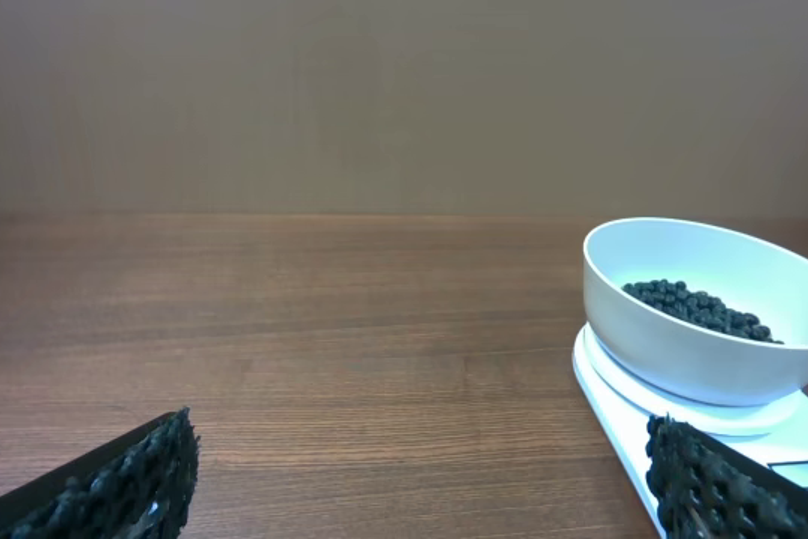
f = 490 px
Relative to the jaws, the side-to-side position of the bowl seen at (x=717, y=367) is one hundred fifty-six millimetres to the right.
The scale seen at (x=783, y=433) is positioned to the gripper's right.
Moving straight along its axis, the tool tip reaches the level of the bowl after one hundred forty-five millimetres.
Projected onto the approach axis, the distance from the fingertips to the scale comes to one hundred fifty-eight millimetres.
